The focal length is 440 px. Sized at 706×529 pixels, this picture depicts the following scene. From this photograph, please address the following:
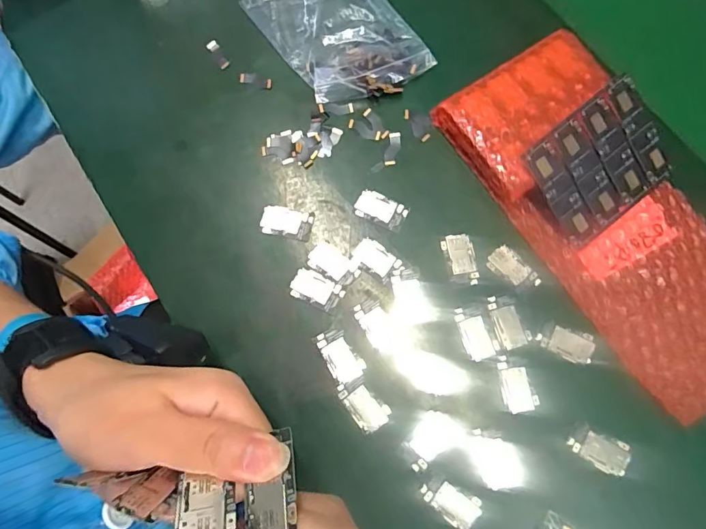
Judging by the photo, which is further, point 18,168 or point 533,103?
point 18,168

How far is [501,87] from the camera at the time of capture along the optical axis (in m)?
0.319

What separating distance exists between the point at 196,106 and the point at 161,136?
3.8 centimetres

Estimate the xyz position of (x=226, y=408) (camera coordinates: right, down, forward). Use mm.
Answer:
(-56, 63, 192)

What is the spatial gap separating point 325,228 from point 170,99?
0.172 m

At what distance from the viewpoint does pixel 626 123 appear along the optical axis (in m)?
0.309

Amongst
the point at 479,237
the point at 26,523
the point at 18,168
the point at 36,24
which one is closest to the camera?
the point at 26,523

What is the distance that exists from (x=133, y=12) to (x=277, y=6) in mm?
129

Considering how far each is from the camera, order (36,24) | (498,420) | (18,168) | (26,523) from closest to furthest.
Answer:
(26,523), (498,420), (36,24), (18,168)

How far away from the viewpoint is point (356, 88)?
1.131ft

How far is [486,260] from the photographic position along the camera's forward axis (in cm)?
31.8

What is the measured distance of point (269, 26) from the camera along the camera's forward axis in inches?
14.36

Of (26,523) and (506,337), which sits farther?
(506,337)

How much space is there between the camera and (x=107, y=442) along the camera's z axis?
175mm

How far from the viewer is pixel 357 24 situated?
0.363 metres

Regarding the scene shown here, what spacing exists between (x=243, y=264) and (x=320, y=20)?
21.4cm

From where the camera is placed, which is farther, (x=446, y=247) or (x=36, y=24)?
(x=36, y=24)

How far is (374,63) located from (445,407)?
26.4cm

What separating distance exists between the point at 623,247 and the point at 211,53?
355 mm

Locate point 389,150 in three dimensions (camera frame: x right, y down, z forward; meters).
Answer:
(0.028, -0.089, 0.341)

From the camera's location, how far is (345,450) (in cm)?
29.4

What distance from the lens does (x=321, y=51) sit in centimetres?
35.7

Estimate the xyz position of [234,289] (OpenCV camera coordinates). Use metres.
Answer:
(-0.086, 0.018, 0.317)
